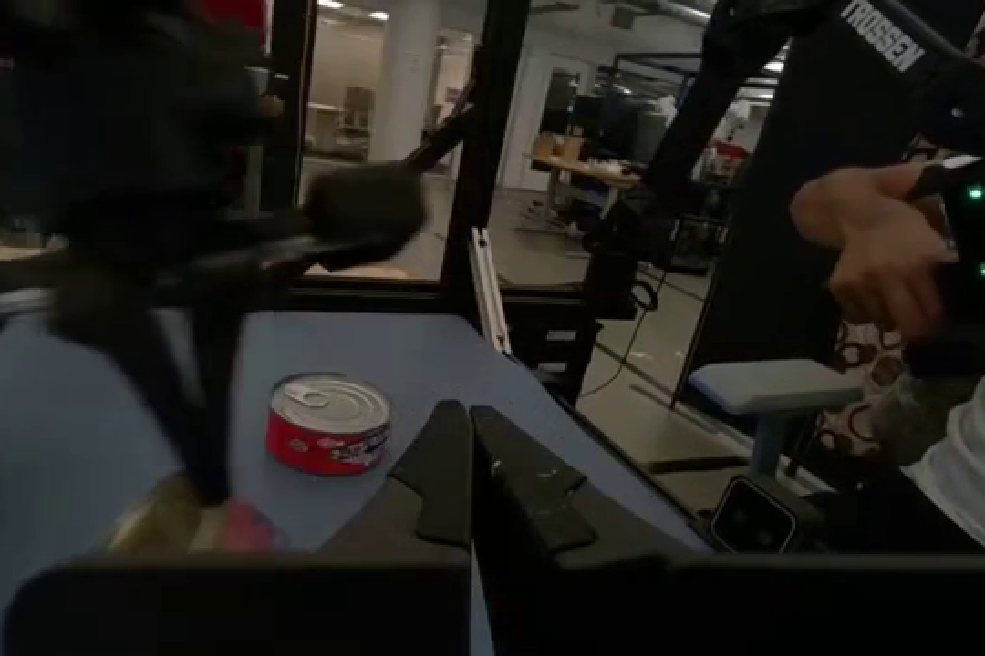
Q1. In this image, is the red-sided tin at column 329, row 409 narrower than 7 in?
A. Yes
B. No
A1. A.

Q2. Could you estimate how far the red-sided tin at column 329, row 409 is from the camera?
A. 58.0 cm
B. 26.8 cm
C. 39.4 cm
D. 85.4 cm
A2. C.

